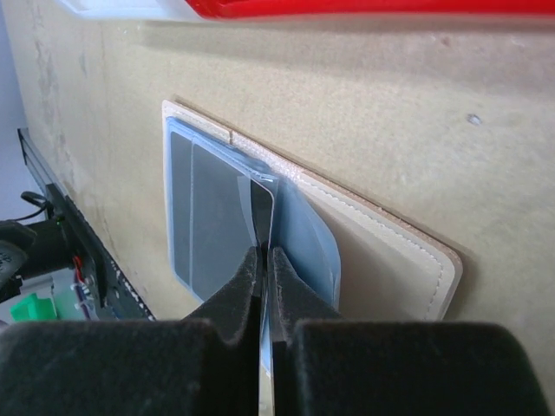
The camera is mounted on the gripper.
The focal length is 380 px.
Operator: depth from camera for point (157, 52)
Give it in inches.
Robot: about 7.6 in
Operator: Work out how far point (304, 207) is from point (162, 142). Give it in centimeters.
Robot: about 11.8 cm
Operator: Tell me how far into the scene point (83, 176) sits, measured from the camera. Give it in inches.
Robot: about 14.8 in
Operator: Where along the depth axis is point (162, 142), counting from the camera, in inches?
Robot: about 8.4 in
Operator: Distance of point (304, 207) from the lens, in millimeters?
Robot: about 131 mm
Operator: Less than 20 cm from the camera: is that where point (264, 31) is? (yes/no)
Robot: yes
